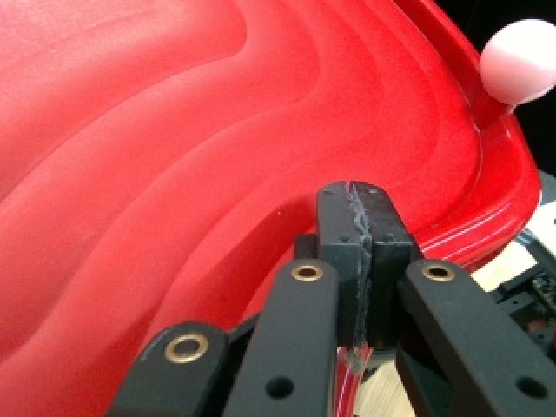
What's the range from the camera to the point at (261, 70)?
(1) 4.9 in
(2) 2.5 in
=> (1) 4.9 in
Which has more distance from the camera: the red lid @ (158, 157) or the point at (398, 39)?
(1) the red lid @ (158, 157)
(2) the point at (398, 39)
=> (2) the point at (398, 39)
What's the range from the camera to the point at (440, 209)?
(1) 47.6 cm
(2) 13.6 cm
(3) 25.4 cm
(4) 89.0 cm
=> (2) 13.6 cm
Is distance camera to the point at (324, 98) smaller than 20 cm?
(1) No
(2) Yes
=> (2) Yes
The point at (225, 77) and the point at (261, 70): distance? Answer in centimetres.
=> 1.4 cm
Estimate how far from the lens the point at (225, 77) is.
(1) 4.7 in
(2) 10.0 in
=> (1) 4.7 in
